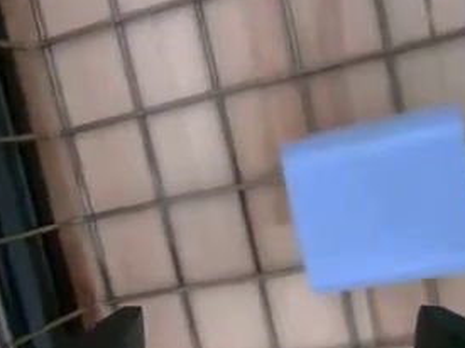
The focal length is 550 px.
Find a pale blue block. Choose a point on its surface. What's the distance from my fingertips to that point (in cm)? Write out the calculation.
Where the fingertips would meet: pixel (286, 333), depth ≈ 11.0 cm
Pale blue block: pixel (379, 179), depth ≈ 13.5 cm
Forward = object depth − fingertip depth = 13.5 − 11.0 = 2.5 cm
Right of the fingertips ≈ 2.6 cm
Down from the fingertips ≈ -3.3 cm
Total distance = √(forward² + right² + down²) = √(2.5² + 2.6² + (-3.3)²) = 4.9 cm
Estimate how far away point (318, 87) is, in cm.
15.9
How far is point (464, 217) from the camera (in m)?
0.134
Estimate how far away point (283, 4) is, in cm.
15.6
